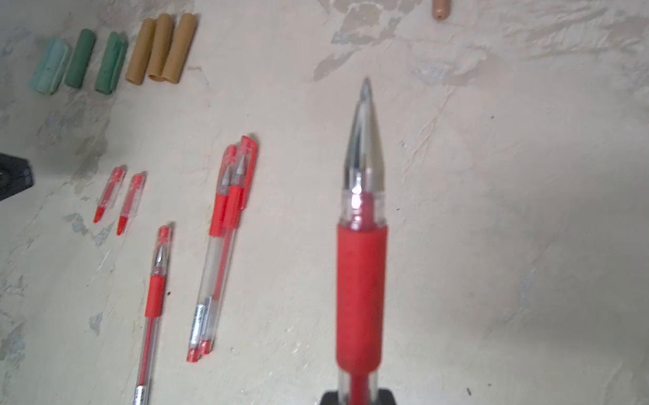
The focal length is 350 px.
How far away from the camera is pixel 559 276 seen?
172 millimetres

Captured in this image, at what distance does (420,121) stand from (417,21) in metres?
0.07

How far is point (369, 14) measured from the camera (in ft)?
0.84

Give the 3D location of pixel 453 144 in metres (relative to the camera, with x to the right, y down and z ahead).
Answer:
(0.079, -0.033, 0.210)

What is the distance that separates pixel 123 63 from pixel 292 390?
33.4cm

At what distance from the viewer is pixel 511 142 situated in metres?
0.20

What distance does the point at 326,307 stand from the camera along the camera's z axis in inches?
8.89

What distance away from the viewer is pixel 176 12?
1.164 feet

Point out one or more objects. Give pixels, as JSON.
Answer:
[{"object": "uncapped red pen", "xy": [361, 287]}]

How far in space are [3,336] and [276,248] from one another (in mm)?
319

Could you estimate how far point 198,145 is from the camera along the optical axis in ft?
1.01

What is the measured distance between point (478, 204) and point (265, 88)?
0.18m

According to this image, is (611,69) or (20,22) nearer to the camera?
(611,69)

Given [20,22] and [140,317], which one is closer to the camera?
[140,317]

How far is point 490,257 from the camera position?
0.618ft

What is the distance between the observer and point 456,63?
0.722 ft

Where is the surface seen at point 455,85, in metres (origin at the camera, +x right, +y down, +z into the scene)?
(0.083, -0.068, 0.217)

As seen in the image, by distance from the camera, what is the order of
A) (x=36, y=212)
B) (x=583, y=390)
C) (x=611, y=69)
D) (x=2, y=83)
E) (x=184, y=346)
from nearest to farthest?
(x=583, y=390), (x=611, y=69), (x=184, y=346), (x=36, y=212), (x=2, y=83)
